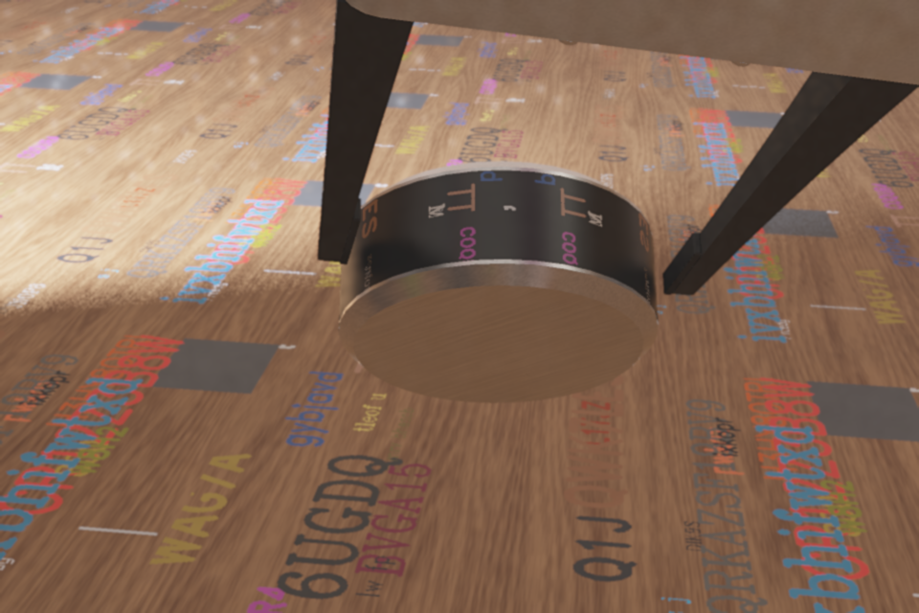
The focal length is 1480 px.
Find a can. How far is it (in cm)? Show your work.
Position in the image: (499, 283)
Opposite edges: (341, 282), (655, 282)
Apparent size = 655 - 341 = 314 px
Real size ≈ 8.1 cm
Depth = focal length × real size / apparent size = 1480 × 8.1 / 314 = 38.2 cm
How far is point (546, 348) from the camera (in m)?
0.392
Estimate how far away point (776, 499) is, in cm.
62.6
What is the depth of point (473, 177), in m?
0.367
